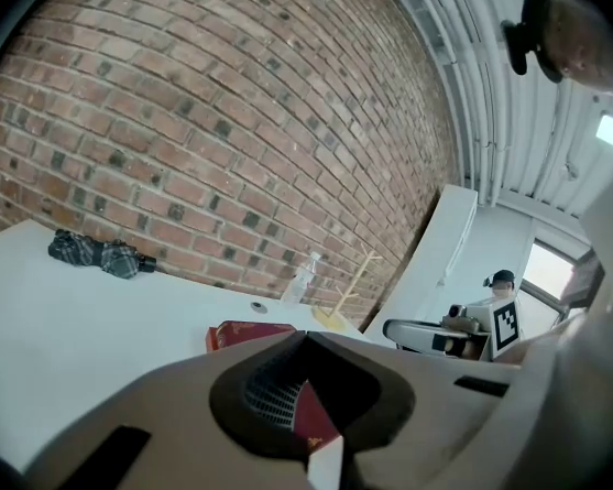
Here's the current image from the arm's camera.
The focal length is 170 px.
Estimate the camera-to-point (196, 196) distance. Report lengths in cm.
36.3 centimetres
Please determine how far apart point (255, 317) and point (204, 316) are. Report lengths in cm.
14.8 centimetres
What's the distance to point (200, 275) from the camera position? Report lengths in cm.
43.6 centimetres
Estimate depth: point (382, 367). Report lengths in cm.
5.8 centimetres
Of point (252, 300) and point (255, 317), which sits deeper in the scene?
Point (252, 300)
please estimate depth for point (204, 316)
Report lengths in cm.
32.7 centimetres
